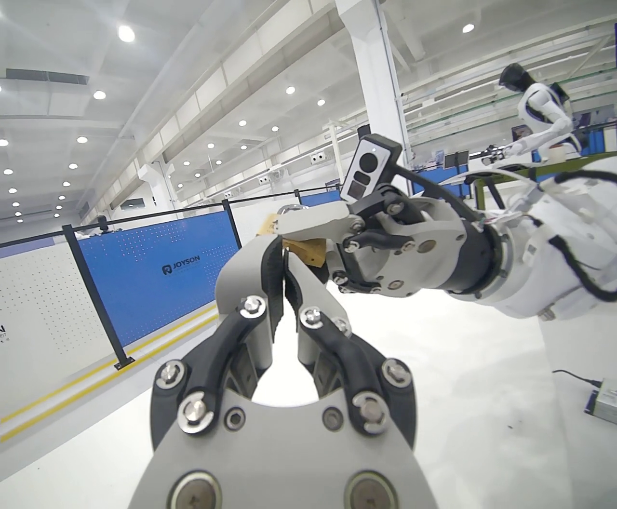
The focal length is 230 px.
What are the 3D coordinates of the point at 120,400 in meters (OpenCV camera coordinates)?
(-1.057, 0.886, 1.348)

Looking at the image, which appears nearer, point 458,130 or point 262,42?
point 262,42

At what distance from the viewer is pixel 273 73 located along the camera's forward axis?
4.410m

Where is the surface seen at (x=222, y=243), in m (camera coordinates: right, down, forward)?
(-0.796, -0.161, 2.638)

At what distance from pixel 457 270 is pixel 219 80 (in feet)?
18.734

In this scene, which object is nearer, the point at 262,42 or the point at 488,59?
the point at 262,42

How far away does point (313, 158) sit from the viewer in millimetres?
6516

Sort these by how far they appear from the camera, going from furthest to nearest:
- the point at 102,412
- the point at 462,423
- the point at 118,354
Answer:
the point at 118,354 → the point at 102,412 → the point at 462,423

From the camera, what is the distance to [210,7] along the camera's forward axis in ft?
9.584

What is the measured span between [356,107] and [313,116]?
1.153 meters

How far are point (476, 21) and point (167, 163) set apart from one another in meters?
7.814

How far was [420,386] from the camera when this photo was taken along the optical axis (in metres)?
0.308

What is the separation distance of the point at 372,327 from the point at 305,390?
0.198m

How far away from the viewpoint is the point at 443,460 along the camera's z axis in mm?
214

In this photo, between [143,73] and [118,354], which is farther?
[143,73]

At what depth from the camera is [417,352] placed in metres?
0.375

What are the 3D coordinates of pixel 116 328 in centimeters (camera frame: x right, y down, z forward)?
(-142.0, 57.6, 180.4)

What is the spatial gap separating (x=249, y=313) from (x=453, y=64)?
6.804m

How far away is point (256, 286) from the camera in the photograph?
101mm

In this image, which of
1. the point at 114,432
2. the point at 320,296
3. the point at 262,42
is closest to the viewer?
the point at 320,296

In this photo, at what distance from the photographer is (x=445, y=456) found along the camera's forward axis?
218mm

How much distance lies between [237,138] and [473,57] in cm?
572.3

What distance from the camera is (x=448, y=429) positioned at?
24.3 cm
